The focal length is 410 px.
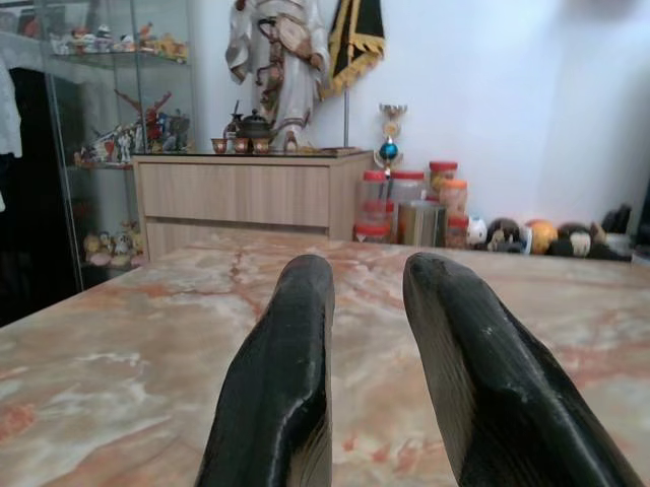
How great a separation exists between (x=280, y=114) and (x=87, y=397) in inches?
42.92

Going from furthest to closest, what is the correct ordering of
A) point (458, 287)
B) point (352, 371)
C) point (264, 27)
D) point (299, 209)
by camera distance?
point (264, 27) > point (299, 209) > point (352, 371) > point (458, 287)

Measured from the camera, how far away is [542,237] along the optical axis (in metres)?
1.321

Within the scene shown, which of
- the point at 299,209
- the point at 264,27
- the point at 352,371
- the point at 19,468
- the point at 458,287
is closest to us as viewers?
the point at 458,287

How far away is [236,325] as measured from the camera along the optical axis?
0.486 metres

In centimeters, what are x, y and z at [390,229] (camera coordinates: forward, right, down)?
(126.3, 20.8, -2.0)

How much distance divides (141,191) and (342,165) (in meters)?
0.572

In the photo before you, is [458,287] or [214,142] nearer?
[458,287]

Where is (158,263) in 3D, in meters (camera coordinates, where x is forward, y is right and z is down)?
(0.718, -0.288, 0.047)

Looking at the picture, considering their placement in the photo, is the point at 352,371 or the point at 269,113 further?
the point at 269,113

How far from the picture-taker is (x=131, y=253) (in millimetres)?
1588

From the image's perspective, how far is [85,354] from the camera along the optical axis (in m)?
0.418

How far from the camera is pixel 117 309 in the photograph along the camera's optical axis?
524 millimetres

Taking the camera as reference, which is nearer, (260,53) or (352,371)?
(352,371)

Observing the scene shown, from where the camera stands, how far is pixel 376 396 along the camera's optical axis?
0.358 meters

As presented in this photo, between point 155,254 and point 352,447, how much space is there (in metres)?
1.035

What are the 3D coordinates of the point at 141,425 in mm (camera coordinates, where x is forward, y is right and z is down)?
(316, -141, 147)

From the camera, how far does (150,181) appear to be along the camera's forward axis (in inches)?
44.81

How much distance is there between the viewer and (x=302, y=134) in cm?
132.3

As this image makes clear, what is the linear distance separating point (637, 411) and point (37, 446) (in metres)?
0.469

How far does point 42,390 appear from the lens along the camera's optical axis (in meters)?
0.359

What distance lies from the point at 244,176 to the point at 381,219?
1.464ft

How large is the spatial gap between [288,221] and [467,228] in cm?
65.8
